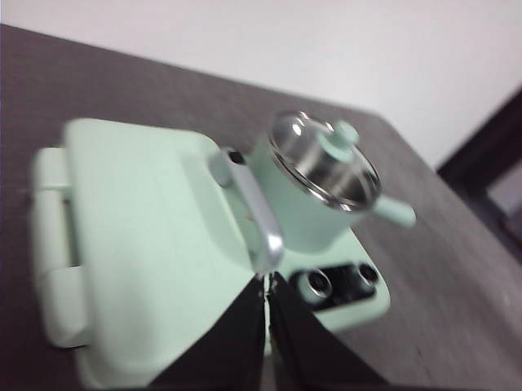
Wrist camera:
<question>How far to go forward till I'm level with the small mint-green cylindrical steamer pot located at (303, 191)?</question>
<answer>0.244 m</answer>
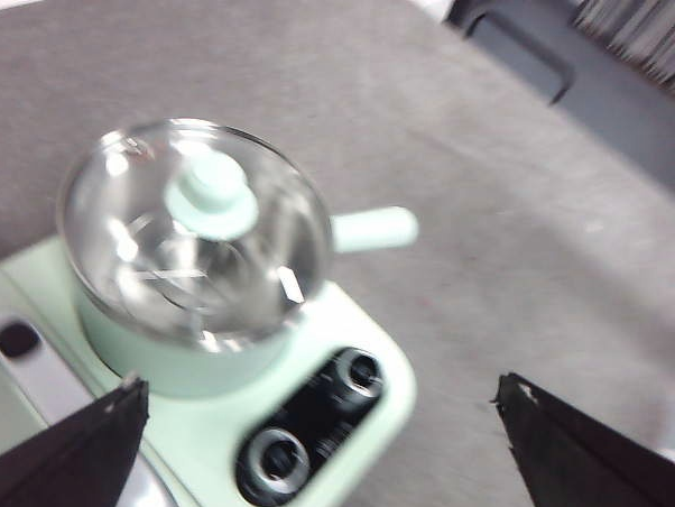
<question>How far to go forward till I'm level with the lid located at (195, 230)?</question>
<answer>0.158 m</answer>
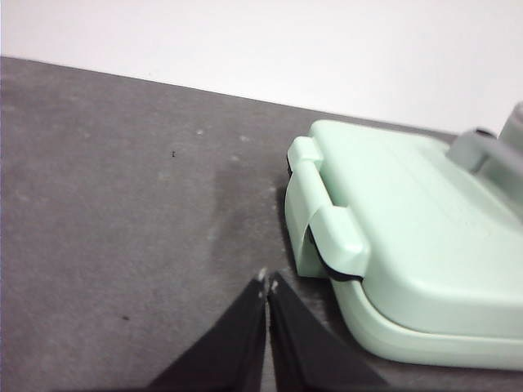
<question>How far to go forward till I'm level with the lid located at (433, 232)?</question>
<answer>0.123 m</answer>
